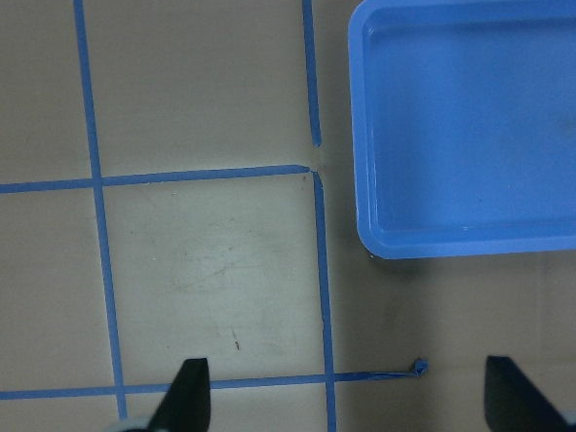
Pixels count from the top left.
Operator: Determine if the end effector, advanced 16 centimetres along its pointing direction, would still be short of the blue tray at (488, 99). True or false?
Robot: True.
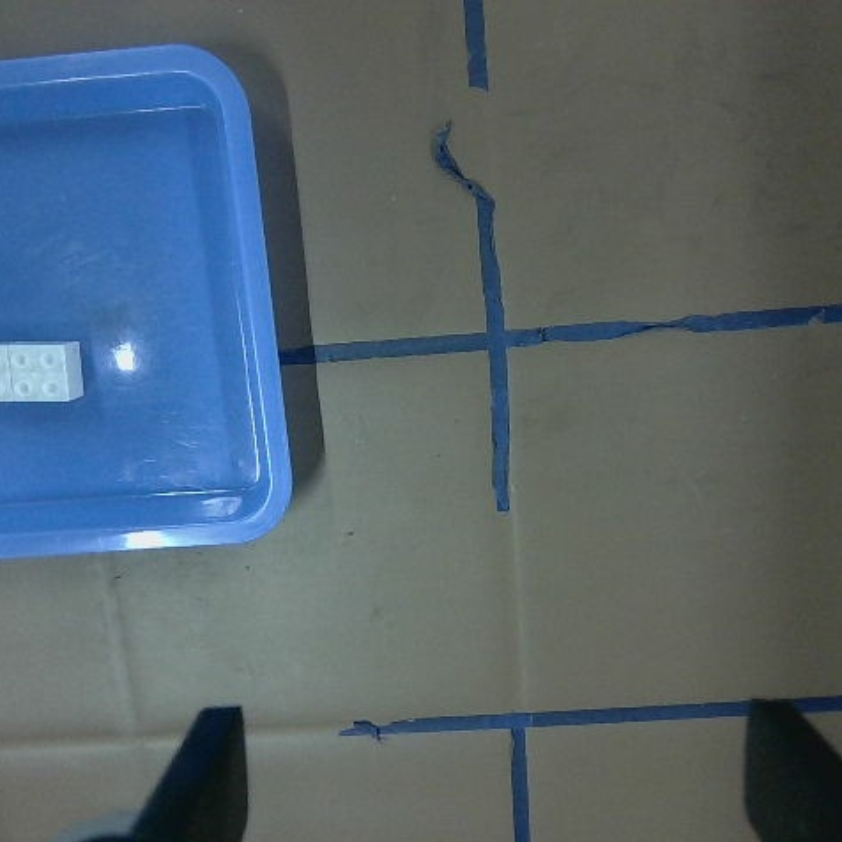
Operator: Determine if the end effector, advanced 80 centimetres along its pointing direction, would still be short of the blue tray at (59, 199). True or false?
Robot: False.
